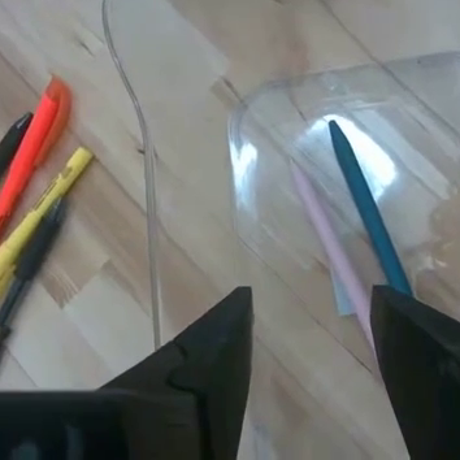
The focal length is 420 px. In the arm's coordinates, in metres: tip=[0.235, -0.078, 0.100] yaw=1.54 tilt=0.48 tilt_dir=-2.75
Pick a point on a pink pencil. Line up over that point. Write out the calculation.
Pink pencil: pixel (338, 257)
Where the gripper would land: (337, 280)
Gap right in the image ≈ 0.002 m
Gap up in the image ≈ 0.012 m
Image right, in the arm's axes = (cos(yaw), sin(yaw)) = (cos(1.54), sin(1.54)) = (0.031, 1.000)
Image up, in the arm's axes = (-sin(yaw), cos(yaw)) = (-1.000, 0.031)
Move = gap right * image right + gap up * image up = 0.002 * (0.031, 1.000) + 0.012 * (-1.000, 0.031) = (-0.012, 0.002) m
Goal = tip + move = (0.235, -0.078) + (-0.012, 0.002) = (0.223, -0.076) m
Distance to move = sqrt((-0.012)^2 + 0.002^2) = 0.012 m
Lined up to begin with (within 0.02 m)? 0.012 < 0.02, so yes
